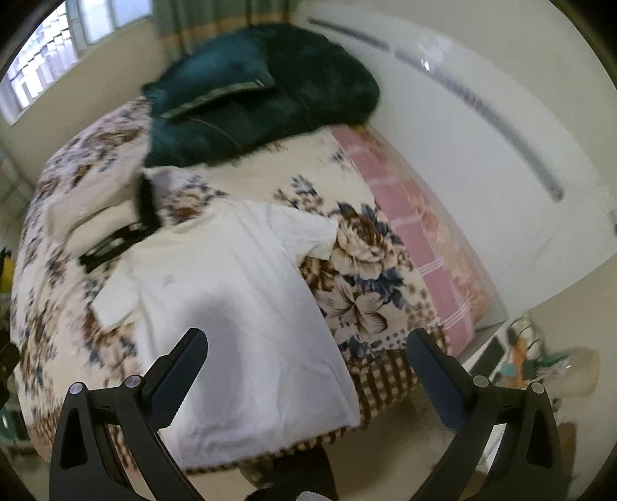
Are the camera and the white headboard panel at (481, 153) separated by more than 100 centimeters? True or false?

False.

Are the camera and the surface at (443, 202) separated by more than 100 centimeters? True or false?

False.

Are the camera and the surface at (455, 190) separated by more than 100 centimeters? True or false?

False.

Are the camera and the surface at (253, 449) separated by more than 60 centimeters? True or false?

False.

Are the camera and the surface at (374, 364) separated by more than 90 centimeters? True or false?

False.

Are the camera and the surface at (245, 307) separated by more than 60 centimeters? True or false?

False.

